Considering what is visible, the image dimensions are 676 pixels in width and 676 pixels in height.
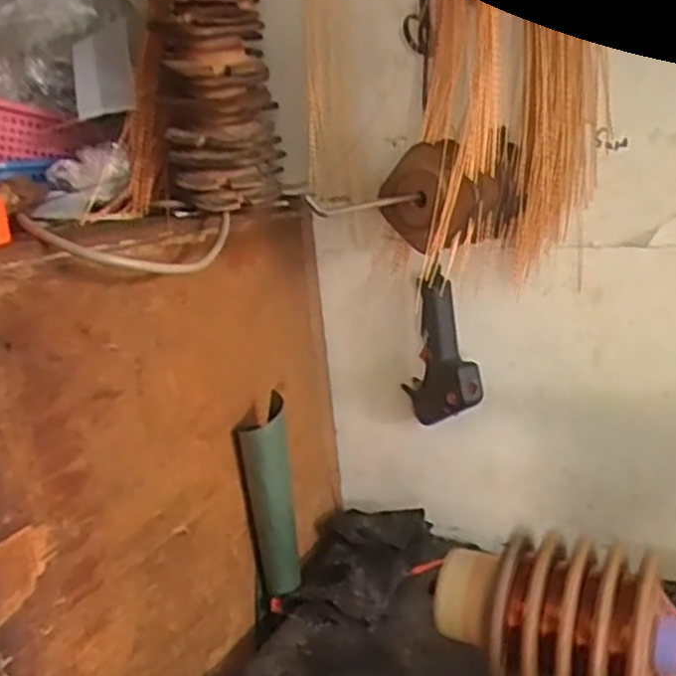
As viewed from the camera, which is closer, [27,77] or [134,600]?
[134,600]

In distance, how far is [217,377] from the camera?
0.575 m

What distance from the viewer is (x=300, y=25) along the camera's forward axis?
62.9 centimetres

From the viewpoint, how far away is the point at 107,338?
477 millimetres

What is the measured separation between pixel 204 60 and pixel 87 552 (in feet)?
1.053

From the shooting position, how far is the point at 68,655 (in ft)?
1.507

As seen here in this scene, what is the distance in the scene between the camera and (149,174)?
1.849 feet

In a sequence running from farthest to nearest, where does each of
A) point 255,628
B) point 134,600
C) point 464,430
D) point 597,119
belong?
point 464,430 → point 255,628 → point 597,119 → point 134,600

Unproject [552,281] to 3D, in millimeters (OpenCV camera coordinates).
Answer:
(173, -45, 626)

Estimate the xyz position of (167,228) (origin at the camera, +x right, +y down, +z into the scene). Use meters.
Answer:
(-0.117, -0.075, 0.530)

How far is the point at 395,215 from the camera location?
1.780ft

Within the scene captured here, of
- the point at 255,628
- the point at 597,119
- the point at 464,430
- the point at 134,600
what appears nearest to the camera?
the point at 134,600

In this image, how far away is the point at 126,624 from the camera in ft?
1.651

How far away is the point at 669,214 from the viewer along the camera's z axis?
57.8 cm

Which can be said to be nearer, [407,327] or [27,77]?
[27,77]

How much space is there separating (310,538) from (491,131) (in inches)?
15.63

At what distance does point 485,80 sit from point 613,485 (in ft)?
1.179

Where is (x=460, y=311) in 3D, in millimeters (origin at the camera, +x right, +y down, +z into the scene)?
(103, -22, 650)

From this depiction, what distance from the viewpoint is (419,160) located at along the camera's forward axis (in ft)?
1.702

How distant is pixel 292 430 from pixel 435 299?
0.548 ft

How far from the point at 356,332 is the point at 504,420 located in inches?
6.12

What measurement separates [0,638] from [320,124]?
1.389 ft

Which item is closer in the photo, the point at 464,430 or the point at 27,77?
the point at 27,77
